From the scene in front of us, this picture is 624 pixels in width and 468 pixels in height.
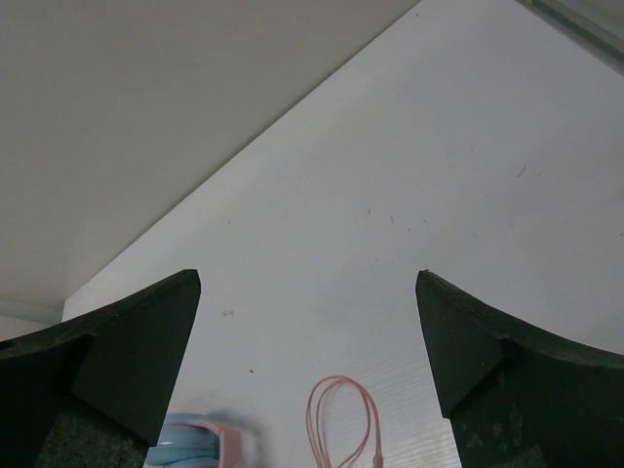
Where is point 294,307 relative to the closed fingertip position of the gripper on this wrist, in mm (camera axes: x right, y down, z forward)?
(-28, 80, 350)

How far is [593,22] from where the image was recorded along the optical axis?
0.416 meters

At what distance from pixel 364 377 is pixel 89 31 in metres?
0.568

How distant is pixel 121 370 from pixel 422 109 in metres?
0.492

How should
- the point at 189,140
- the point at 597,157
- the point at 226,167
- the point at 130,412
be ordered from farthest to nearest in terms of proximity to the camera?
the point at 226,167
the point at 189,140
the point at 597,157
the point at 130,412

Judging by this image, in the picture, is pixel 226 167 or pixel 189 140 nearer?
pixel 189 140

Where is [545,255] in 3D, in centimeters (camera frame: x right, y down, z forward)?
(20.5, 2.3, 34.7)

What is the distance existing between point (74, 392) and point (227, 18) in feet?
1.924

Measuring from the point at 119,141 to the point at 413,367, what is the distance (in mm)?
593

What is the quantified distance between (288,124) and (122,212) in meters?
0.391

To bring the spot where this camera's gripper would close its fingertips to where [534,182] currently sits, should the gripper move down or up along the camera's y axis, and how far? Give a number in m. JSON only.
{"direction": "up", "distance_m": 0.067}

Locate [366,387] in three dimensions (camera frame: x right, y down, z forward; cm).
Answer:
(4.7, 16.3, 39.8)

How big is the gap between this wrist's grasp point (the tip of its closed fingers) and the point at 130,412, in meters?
0.073

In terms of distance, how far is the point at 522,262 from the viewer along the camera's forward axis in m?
0.356

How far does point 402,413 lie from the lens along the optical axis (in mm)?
366

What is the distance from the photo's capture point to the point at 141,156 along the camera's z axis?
68.8 centimetres

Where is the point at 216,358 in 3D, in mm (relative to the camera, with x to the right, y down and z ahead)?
(-149, 182, 547)

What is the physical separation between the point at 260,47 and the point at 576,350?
24.40 inches

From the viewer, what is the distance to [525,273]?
0.351m

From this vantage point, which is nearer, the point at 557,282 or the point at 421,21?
the point at 557,282

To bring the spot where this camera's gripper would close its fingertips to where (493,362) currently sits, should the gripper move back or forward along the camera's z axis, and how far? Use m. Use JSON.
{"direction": "back", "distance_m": 0.066}

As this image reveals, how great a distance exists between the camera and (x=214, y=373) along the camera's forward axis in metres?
0.536

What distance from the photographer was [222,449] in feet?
1.332

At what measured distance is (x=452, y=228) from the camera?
41.2 cm

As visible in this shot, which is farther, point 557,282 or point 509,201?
point 509,201

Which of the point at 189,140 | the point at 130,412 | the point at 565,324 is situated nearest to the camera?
the point at 130,412

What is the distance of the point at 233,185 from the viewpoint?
0.700 metres
